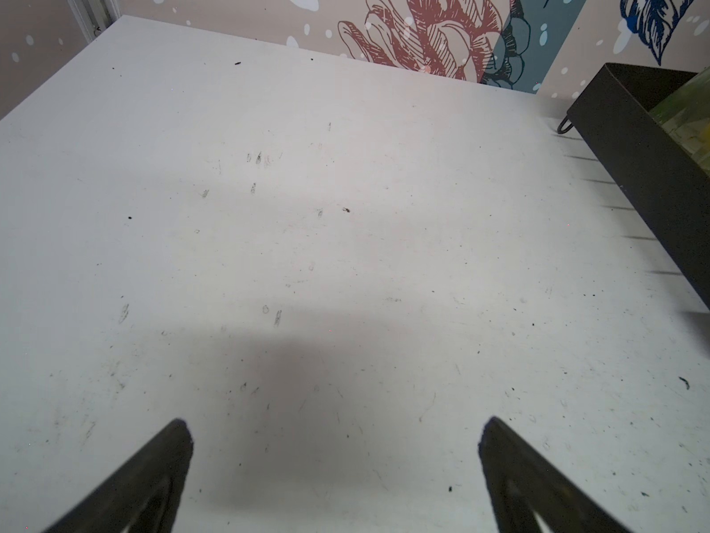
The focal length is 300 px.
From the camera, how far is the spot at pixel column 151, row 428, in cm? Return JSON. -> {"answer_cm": 15.8}
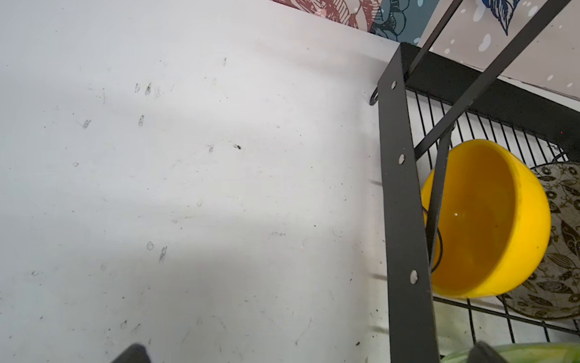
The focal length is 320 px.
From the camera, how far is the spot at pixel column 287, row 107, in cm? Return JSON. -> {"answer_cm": 34.6}
